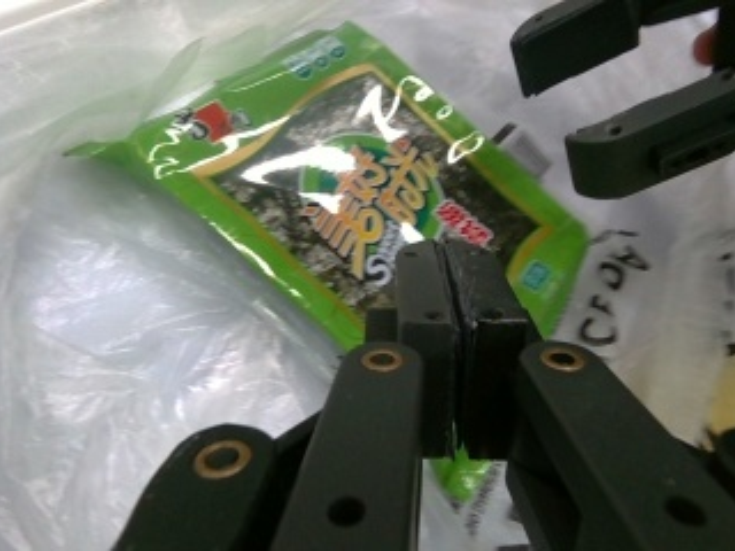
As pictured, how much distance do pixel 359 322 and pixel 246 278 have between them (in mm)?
42

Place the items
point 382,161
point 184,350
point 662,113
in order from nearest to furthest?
point 662,113 < point 184,350 < point 382,161

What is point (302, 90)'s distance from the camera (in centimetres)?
17.4

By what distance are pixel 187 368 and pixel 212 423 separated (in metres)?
0.018

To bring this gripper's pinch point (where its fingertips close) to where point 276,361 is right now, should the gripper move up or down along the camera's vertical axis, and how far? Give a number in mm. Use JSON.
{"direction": "down", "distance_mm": 24}

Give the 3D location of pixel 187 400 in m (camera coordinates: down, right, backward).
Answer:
(0.035, -0.050, -0.140)

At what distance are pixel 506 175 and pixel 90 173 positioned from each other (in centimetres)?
14.5

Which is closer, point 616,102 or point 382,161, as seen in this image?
point 382,161

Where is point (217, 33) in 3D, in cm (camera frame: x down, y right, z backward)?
(-9.6, -5.9, -20.0)

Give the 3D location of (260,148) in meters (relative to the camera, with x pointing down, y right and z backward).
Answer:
(-0.040, -0.033, -0.159)

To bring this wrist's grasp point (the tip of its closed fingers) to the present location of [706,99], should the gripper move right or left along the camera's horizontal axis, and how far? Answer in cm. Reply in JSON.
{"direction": "right", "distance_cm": 6.9}

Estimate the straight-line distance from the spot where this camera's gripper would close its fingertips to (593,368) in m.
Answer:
0.048

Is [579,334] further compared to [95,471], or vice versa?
[579,334]

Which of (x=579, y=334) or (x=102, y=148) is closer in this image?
(x=102, y=148)

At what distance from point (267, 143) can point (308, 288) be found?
2.02 inches

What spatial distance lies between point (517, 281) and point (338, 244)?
63 mm

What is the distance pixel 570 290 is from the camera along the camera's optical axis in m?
0.198

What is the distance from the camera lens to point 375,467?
5.2 cm

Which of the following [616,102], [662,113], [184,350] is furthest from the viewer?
[616,102]

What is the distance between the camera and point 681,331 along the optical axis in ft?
0.664

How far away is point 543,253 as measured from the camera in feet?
0.581

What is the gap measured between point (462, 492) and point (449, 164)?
113 mm

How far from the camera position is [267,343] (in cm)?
15.4

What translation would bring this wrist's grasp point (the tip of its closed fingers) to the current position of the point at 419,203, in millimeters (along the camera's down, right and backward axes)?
(-27, 3, -62)

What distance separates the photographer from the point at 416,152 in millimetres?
182

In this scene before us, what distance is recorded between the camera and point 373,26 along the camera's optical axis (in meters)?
0.231

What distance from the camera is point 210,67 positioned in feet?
0.635
